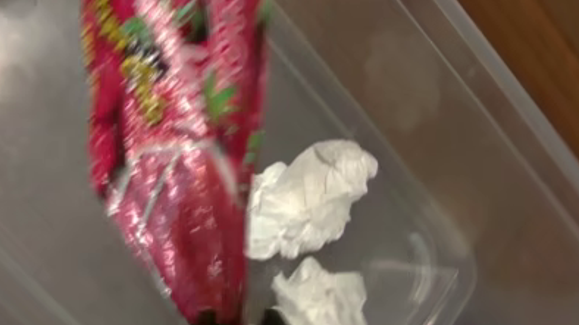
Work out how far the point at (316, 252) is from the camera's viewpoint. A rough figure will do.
25 cm
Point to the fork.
No fork visible
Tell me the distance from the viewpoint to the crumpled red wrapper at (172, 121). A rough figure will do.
9 cm
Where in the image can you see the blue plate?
No blue plate in view
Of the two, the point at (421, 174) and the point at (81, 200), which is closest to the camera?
The point at (81, 200)
